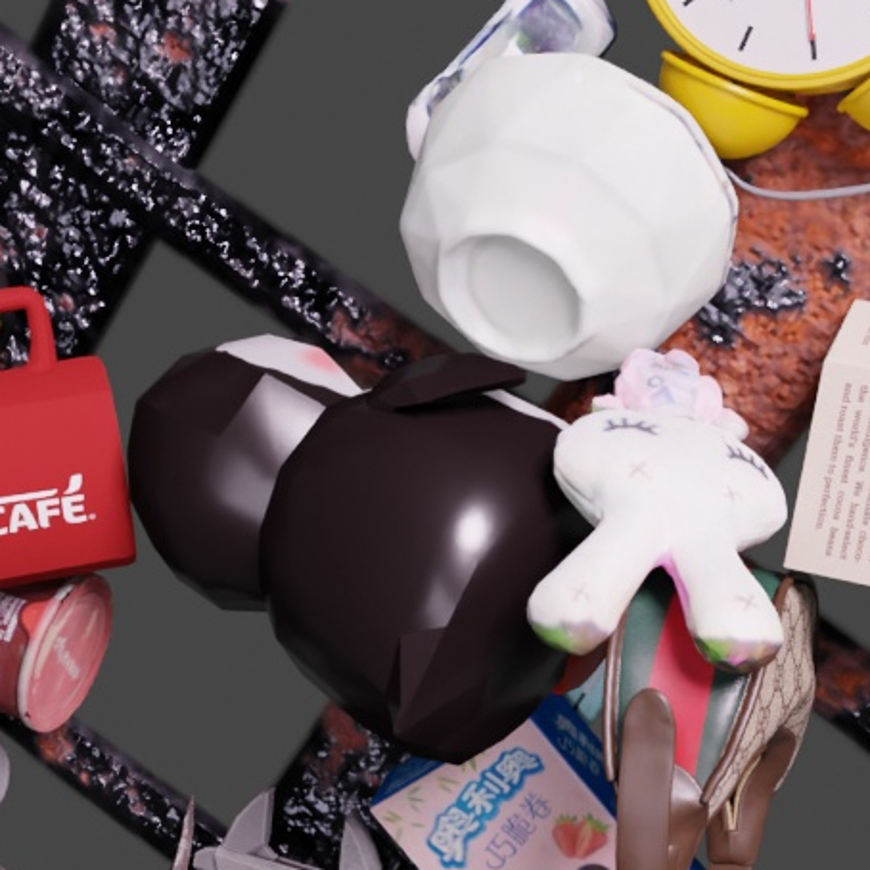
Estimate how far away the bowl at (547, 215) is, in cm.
59.8
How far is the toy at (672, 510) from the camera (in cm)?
55.3
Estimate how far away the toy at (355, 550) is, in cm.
63.5
